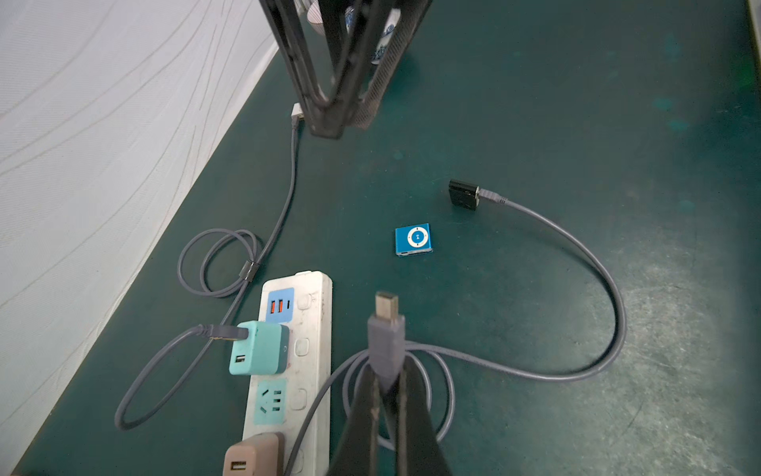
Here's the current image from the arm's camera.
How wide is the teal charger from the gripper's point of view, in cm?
roughly 4.7 cm
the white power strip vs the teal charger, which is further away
the white power strip
